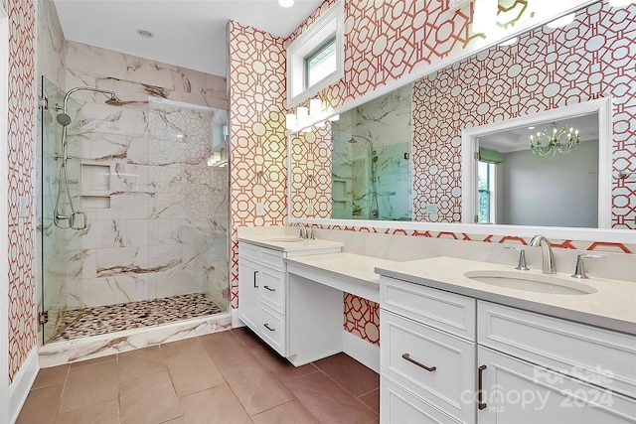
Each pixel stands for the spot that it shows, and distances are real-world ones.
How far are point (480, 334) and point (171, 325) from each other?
2512 millimetres

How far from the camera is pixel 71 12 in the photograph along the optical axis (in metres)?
2.86

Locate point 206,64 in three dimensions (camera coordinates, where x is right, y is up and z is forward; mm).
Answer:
(-1372, 1818, 3896)

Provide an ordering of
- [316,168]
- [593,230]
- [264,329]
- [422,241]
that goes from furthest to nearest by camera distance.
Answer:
[316,168], [264,329], [422,241], [593,230]

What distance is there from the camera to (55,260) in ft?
9.04

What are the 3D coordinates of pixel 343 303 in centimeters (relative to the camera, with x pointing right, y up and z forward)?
(20, -72, 249)

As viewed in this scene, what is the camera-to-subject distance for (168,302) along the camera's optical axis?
344cm

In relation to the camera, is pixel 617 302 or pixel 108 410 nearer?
pixel 617 302

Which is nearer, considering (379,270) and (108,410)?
(379,270)

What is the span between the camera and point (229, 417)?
167cm

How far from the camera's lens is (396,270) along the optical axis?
1.31 m

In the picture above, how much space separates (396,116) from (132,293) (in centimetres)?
336

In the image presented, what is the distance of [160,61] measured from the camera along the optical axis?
3.80 m

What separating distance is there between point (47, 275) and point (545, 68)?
351cm

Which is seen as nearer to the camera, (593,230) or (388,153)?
(593,230)

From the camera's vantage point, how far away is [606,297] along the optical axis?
3.12ft

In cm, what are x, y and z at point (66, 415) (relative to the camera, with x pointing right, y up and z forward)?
(-135, -109, 170)

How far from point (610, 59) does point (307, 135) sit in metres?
2.14

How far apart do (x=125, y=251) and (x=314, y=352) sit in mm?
2552

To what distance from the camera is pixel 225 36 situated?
328 centimetres

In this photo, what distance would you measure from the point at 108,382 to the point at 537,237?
2531 mm

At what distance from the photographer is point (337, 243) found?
2453 mm

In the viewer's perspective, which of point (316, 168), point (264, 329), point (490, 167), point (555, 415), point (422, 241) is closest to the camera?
point (555, 415)
